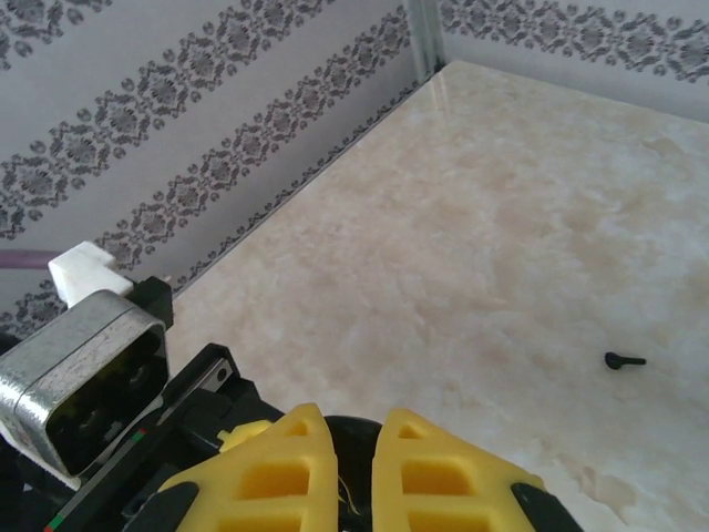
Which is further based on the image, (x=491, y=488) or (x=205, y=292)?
(x=205, y=292)

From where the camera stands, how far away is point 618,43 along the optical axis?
538mm

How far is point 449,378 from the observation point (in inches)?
16.94

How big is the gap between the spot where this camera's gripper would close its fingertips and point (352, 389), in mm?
372

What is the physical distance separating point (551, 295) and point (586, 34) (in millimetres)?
364

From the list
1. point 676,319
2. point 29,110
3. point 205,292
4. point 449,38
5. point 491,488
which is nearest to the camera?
point 491,488

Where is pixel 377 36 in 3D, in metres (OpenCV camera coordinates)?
(0.036, -0.379, 0.700)

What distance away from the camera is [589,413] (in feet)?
1.231

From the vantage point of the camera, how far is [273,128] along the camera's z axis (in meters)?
0.661

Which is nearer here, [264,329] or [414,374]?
[414,374]

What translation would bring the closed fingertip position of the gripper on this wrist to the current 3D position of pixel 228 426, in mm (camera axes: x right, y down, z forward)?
(-49, 24, 74)

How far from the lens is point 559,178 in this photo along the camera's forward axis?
0.529 m

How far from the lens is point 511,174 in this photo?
21.92 inches

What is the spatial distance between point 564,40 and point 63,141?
2.121ft

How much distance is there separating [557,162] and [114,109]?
54.3cm

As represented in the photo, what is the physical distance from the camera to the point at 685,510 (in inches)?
12.62

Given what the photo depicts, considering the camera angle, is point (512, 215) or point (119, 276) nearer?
point (119, 276)

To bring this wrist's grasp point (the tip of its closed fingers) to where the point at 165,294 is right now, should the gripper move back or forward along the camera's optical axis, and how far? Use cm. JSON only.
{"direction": "forward", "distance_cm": 5.7}

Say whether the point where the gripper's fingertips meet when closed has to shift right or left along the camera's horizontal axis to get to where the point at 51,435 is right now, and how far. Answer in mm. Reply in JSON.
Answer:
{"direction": "left", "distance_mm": 79}

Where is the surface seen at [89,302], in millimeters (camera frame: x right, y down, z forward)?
(-80, 9, 129)

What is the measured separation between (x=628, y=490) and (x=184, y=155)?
0.610 m

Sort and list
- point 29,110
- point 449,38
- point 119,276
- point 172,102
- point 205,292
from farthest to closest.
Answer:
point 449,38
point 205,292
point 172,102
point 29,110
point 119,276

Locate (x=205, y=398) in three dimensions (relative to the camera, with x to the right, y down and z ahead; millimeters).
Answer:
(-60, 52, 175)

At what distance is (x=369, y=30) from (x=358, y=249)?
0.374m

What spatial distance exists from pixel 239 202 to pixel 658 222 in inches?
21.89

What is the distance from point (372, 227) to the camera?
1.889ft

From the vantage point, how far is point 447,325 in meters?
0.464
